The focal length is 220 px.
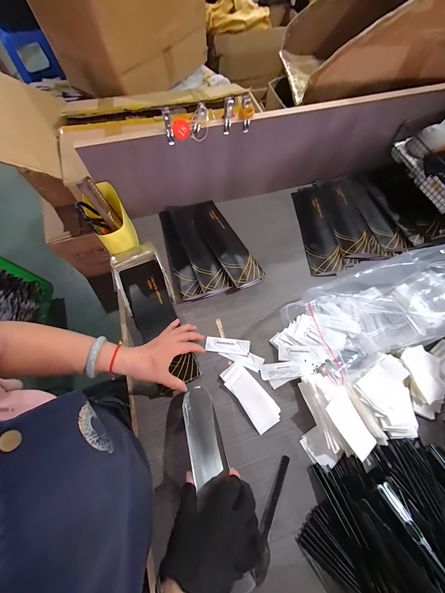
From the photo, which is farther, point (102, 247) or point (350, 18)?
point (102, 247)

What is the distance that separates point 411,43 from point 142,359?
34.31 inches

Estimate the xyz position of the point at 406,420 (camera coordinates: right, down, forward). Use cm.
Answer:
(30.5, 20.6, 37.1)

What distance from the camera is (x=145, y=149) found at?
466mm

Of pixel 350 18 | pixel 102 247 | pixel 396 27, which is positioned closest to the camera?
pixel 396 27

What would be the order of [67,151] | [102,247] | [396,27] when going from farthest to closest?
1. [102,247]
2. [67,151]
3. [396,27]

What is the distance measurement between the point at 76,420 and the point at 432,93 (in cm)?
93.7

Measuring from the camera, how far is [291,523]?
0.361 meters

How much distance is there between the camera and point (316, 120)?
49.6 centimetres

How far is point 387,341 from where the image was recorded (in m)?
0.447

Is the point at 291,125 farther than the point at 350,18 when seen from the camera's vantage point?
No

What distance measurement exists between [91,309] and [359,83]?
1377 millimetres

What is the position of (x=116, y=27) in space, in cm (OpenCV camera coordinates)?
(-31.6, -80.0, 66.4)

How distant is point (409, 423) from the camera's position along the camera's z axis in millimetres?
369

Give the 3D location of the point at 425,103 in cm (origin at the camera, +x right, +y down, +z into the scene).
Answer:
(49.4, -46.9, 54.4)

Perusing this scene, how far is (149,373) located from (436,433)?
523 millimetres

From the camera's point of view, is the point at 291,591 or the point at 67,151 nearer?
the point at 291,591

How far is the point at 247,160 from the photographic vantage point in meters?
0.543

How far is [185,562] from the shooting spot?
0.252 metres

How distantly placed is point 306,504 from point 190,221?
62.6 centimetres

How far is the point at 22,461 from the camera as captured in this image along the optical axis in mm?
185

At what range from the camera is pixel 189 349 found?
16.33 inches

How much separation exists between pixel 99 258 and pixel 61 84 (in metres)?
0.775
